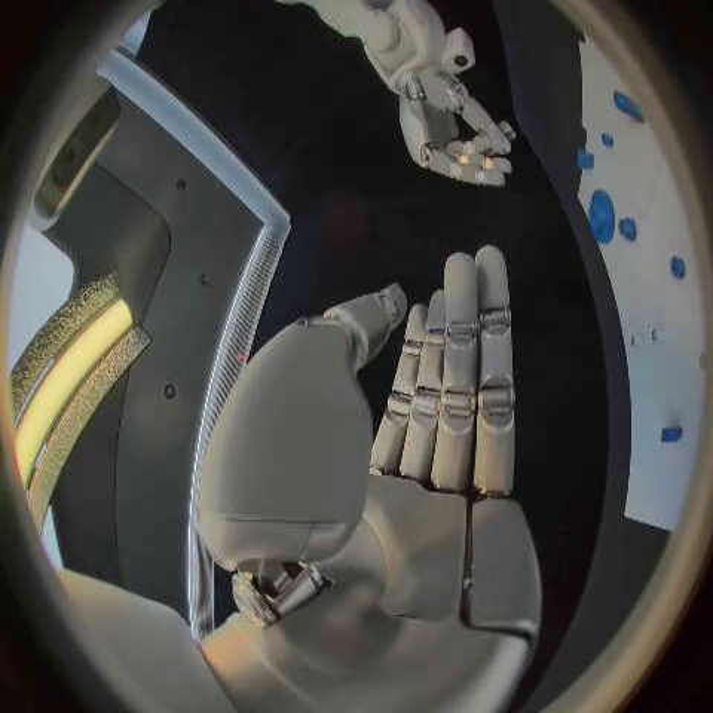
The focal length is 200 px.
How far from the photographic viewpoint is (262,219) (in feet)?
4.68

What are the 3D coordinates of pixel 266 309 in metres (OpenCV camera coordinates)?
(-0.707, -0.280, 1.417)

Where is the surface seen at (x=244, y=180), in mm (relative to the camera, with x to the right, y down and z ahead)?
(-886, -1071, 1172)

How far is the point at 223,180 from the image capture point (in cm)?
105.1

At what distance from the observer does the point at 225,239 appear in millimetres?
1157

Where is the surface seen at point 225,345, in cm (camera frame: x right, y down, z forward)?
(-87.1, -5.5, 113.1)

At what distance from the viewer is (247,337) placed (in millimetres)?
1263

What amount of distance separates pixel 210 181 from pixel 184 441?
4.621ft

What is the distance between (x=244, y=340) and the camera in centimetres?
124.1

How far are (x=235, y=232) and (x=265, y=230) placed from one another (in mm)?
285

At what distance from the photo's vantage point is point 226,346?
44.73 inches

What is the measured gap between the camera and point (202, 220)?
99.9 centimetres

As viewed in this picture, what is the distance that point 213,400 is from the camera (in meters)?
1.02

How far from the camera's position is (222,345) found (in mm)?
1114

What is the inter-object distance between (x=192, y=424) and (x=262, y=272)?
39.39 inches
